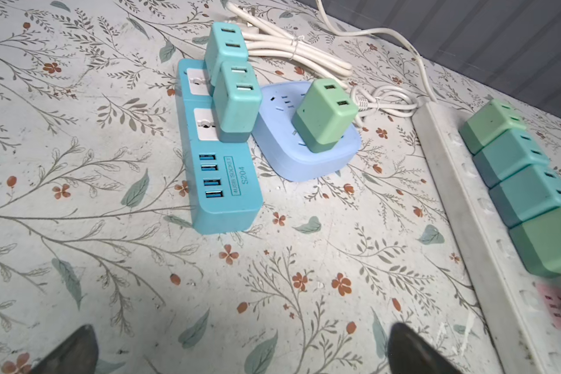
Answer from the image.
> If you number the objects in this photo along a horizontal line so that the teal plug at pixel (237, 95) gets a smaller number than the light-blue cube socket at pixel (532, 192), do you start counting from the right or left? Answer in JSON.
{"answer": "left"}
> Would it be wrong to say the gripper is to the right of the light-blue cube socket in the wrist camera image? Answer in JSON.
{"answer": "yes"}
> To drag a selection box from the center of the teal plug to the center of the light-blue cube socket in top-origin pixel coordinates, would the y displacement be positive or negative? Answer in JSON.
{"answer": "positive"}
